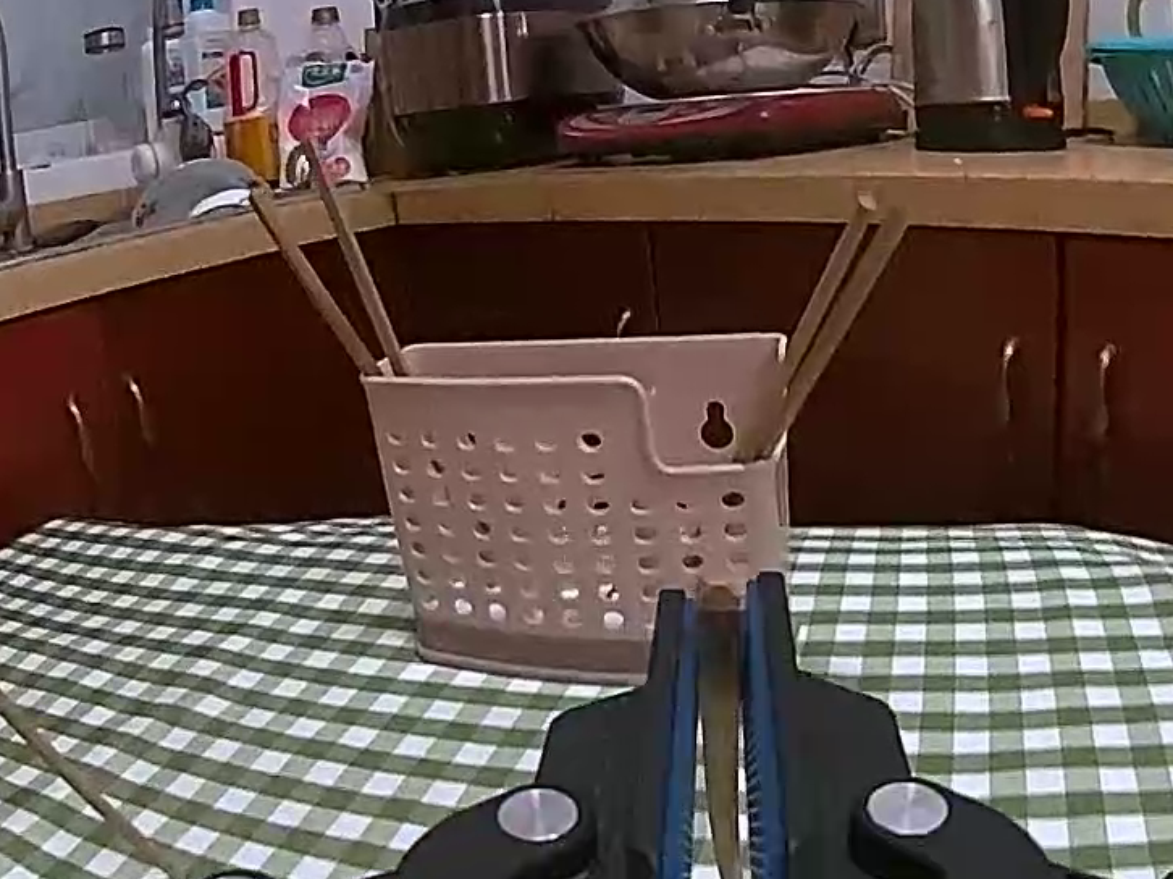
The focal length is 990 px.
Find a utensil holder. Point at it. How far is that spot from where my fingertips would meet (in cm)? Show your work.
Where the fingertips would meet: pixel (724, 646), depth: about 12.9 cm
Utensil holder: pixel (559, 482), depth: about 41.4 cm
Ahead = object depth - fingertip depth = 41.4 - 12.9 = 28.5 cm
Right of the fingertips: about -6.7 cm
Down from the fingertips: about 1.0 cm
Total distance = sqrt(ahead^2 + right^2 + down^2) = sqrt(28.5^2 + (-6.7)^2 + 1.0^2) = 29.3 cm
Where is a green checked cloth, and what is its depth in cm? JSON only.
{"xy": [1143, 708], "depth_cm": 37.5}
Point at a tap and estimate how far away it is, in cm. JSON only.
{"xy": [2, 227], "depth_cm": 102.1}
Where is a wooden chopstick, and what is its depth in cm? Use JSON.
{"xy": [398, 365], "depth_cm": 45.0}
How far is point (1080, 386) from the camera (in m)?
0.682
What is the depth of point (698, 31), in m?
0.987
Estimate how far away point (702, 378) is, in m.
0.452
